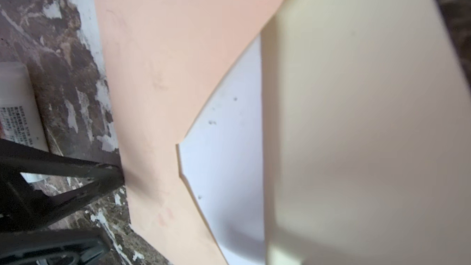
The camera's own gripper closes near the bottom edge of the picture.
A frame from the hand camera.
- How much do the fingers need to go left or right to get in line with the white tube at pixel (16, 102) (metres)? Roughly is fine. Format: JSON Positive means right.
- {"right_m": -0.18}
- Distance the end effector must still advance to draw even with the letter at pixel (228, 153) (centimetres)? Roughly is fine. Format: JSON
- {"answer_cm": 2}
